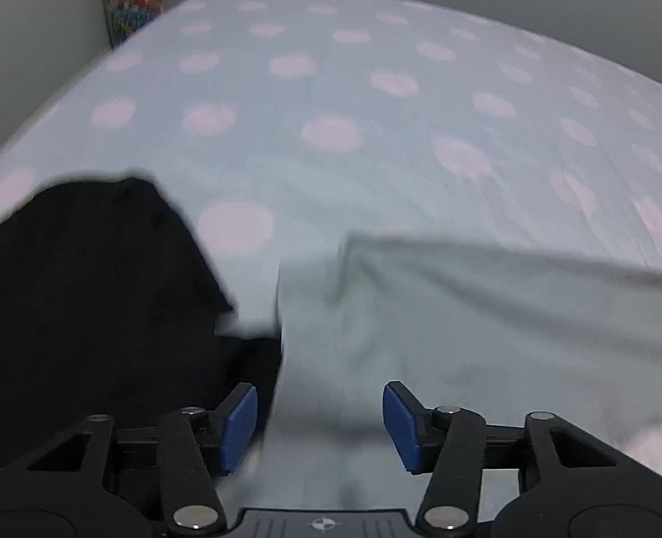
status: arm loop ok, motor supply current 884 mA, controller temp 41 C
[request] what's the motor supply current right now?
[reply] 884 mA
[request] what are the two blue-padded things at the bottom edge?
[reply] gripper fingers
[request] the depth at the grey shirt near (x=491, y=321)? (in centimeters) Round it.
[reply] 33
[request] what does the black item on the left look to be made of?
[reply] soft fabric
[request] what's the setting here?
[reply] It looks like a bed with a pale sheet covered in pink dots.
